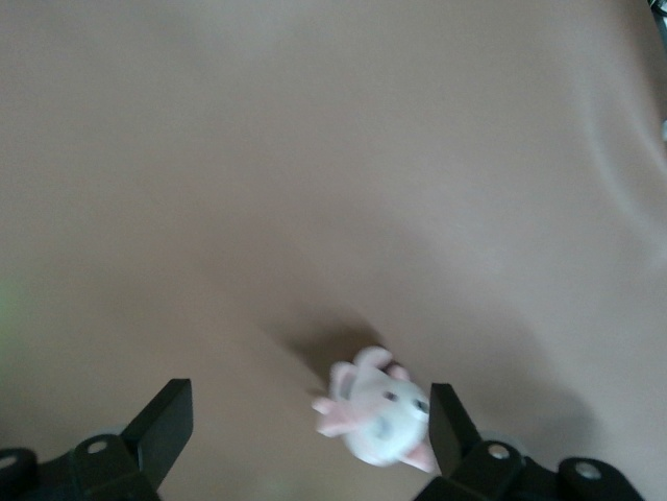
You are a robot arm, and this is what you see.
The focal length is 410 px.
The extra depth of the point at (570, 34) over the point at (87, 452) is 36 cm.
The segment joining the point at (87, 452) and the point at (570, 34) has a length of 58 cm.
In this image, the depth of the point at (395, 89) is roughly 48 cm.
The distance from the point at (235, 113) to the point at (386, 254) is 27 cm.
Relative to the camera, the point at (210, 234) sits at a depth of 54 cm.
Comparing how far the point at (386, 254) and the point at (434, 376) are from the camera, the farther is the point at (434, 376).
